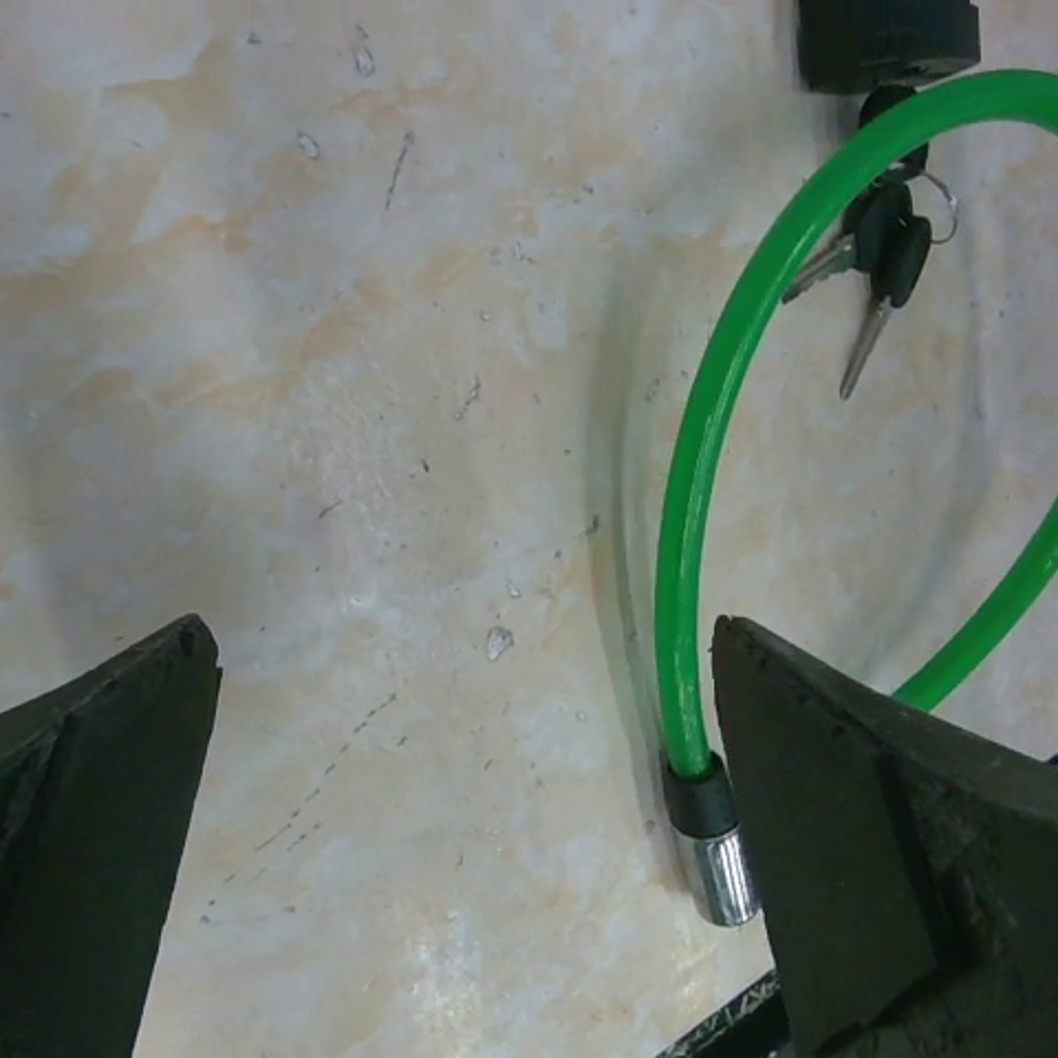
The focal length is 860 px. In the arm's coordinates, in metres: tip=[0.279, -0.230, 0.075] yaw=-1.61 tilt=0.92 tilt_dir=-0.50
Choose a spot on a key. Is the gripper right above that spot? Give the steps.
Key: at (902, 263)
Going straight down, the gripper lands at: (333, 593)
Error right in the picture ≈ 0.195 m
Error up in the picture ≈ 0.096 m
Picture right, in the arm's axes = (cos(yaw), sin(yaw)) = (cos(-1.61), sin(-1.61)) = (-0.039, -0.999)
Picture up, in the arm's axes = (-sin(yaw), cos(yaw)) = (0.999, -0.039)
Move = error right × picture right + error up × picture up = 0.195 × (-0.039, -0.999) + 0.096 × (0.999, -0.039) = (0.088, -0.199) m
Target = tip + move = (0.279, -0.230) + (0.088, -0.199) = (0.367, -0.429) m
Length of the move = √(0.088² + (-0.199)²) = 0.218 m
Lined up (within 0.02 m)? 0.218 ≥ 0.02, so no
